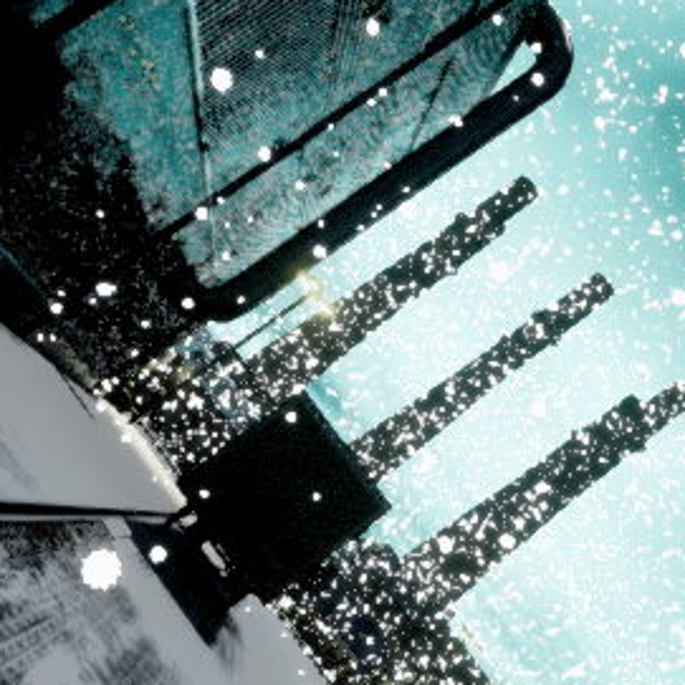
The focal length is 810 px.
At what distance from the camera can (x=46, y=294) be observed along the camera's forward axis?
16.2 metres

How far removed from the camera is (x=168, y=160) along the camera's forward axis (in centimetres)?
1493

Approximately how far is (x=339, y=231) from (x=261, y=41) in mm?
7770

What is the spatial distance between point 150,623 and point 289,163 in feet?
38.3

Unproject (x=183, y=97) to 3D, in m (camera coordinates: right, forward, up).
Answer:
(-2.63, 13.38, 3.87)

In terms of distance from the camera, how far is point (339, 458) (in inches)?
565

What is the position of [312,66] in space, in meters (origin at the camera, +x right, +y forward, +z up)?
(-0.66, 15.84, 5.05)

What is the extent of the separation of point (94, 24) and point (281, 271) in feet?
35.9

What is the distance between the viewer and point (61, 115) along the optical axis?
11408mm

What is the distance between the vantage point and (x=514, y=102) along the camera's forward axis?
73.4 ft

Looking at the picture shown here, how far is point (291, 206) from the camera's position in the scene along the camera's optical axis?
74.0 feet

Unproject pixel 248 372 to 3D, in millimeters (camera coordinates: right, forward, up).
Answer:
(-9278, 77176, -3161)

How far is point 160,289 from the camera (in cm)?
2043

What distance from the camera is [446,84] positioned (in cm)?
2267

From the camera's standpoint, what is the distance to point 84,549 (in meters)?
9.37
